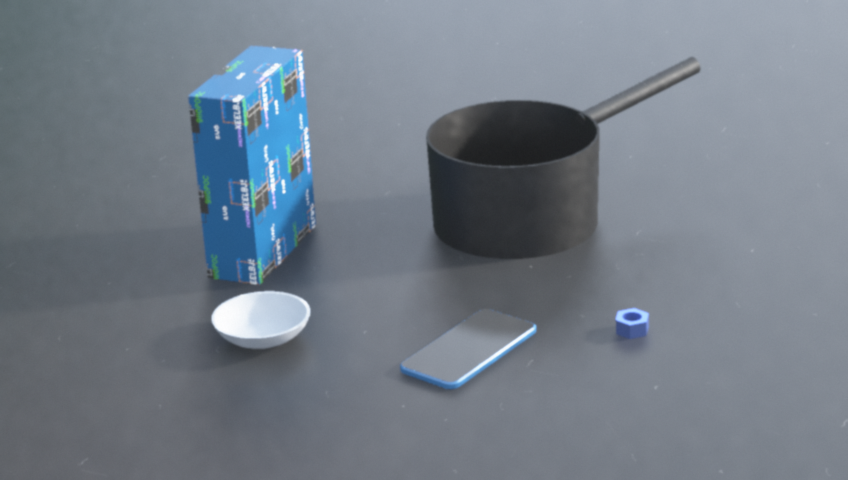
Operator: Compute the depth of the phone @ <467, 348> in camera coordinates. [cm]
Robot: 199
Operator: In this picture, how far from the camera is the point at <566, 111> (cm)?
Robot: 229
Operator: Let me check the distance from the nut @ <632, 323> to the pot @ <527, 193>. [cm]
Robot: 23
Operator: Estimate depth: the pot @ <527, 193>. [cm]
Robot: 215
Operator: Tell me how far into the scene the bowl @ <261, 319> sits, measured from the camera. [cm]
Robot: 207
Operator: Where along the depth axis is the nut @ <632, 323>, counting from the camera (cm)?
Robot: 200
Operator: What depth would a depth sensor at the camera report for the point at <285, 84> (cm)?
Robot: 216
